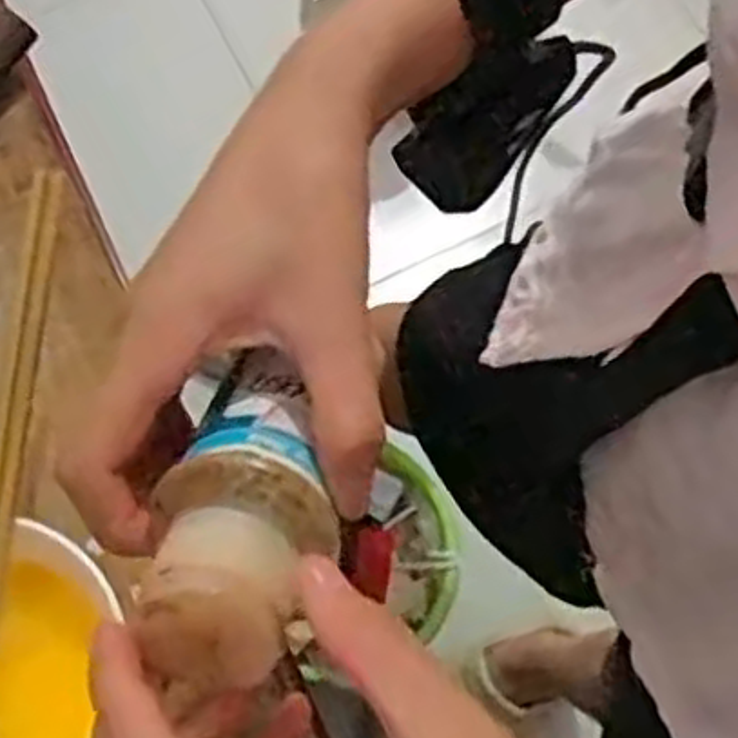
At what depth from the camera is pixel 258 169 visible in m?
0.30

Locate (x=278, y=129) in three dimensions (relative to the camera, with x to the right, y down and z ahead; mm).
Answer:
(-25, -67, 308)

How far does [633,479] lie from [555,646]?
0.76m

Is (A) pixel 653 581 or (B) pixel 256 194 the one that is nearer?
(B) pixel 256 194

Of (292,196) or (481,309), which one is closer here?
(292,196)

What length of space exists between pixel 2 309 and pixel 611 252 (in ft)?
0.99

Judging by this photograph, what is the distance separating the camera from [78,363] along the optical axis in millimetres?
570

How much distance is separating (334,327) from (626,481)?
0.19 m

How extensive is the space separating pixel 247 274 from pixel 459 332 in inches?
19.24

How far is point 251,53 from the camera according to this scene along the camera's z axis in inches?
77.33

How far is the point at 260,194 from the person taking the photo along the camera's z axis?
0.983ft

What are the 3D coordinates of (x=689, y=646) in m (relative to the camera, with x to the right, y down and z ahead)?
(0.117, 0.101, 0.433)

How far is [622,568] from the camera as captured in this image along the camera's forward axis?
464 mm

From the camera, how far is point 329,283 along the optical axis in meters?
0.30

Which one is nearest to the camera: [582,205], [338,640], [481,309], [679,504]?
[338,640]

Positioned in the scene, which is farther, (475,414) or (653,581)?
(475,414)

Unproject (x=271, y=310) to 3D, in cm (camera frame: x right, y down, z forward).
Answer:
(-2.6, -1.6, 29.7)

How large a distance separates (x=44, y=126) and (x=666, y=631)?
41.3 cm

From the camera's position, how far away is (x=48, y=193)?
1.542 ft

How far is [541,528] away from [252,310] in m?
0.50

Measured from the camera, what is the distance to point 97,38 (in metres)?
1.76

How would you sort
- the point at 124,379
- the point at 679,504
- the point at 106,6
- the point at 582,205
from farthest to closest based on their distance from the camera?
1. the point at 106,6
2. the point at 582,205
3. the point at 679,504
4. the point at 124,379

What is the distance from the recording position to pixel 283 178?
0.986ft
